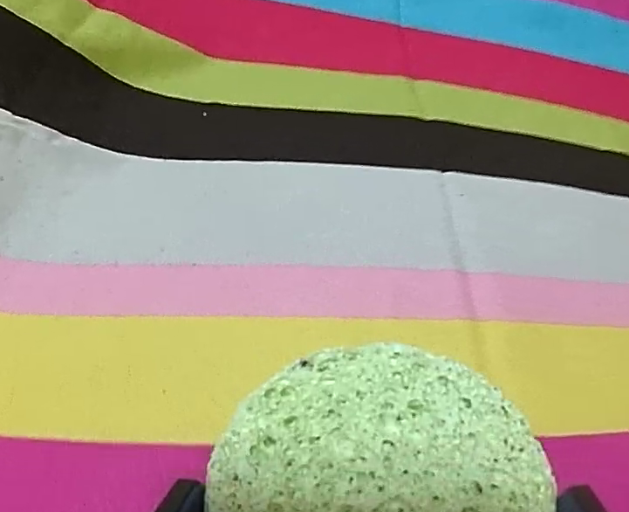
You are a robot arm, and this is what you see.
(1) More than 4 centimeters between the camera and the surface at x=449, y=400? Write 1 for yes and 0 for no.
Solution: 1
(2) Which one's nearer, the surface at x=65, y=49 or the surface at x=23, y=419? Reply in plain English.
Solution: It looks like the surface at x=23, y=419 is nearer.
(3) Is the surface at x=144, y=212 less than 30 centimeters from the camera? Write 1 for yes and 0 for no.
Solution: 1
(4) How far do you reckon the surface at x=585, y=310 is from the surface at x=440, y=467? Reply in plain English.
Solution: 12.0 centimeters
